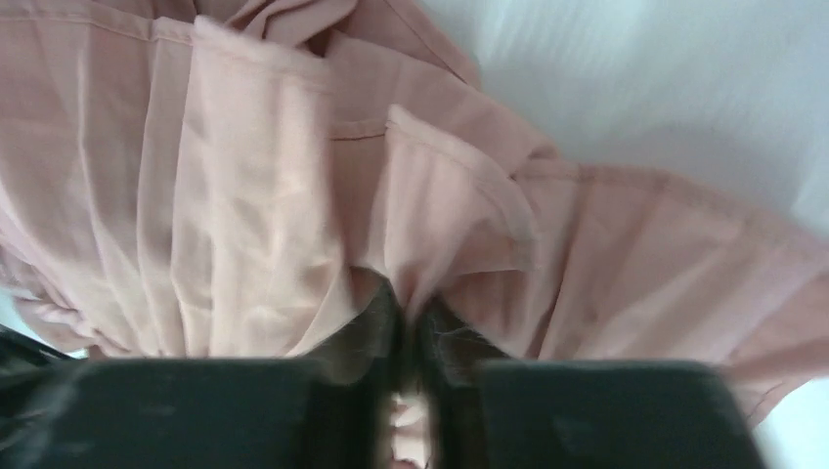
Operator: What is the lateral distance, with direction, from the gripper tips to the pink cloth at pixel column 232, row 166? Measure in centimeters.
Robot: The lateral offset of the pink cloth at pixel column 232, row 166 from the gripper fingertips is 6.3 cm to the left.
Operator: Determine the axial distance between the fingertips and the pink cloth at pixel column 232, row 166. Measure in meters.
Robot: For the fingertips to be even with the pink cloth at pixel column 232, row 166, the arm must advance 0.033 m.
